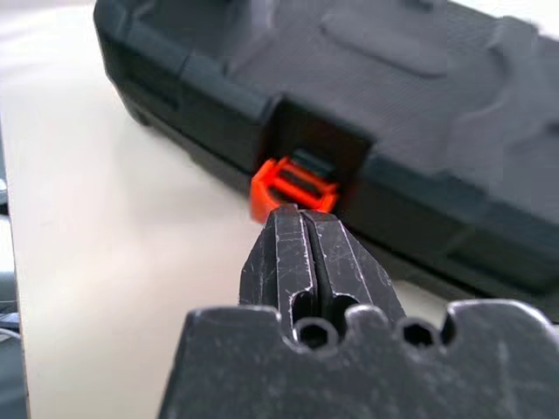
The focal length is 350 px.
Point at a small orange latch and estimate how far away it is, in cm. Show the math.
Position in the image: (280, 183)
Edges: (251, 193), (325, 181)
Span in pixels = √((325 - 251)² + (193 - 181)²) = 75 px
Actual span ≈ 2.8 cm
Distance from the camera = focal length · actual span / span in pixels = 350 · 2.8 / 75 = 13.1 cm
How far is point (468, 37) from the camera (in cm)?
15.6
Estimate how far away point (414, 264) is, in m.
0.130
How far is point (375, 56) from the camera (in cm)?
14.1
